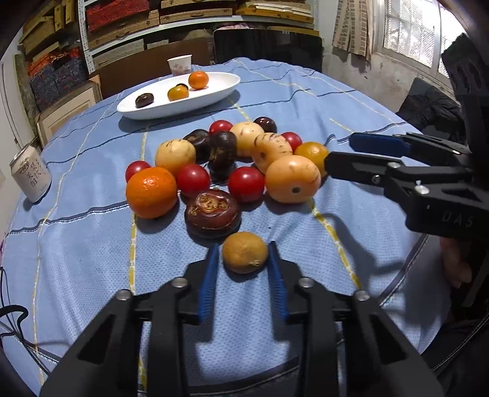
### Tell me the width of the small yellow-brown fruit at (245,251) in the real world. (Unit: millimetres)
About 29 mm, judging by the image.

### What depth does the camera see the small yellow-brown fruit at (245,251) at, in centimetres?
I'd estimate 10.6 cm.

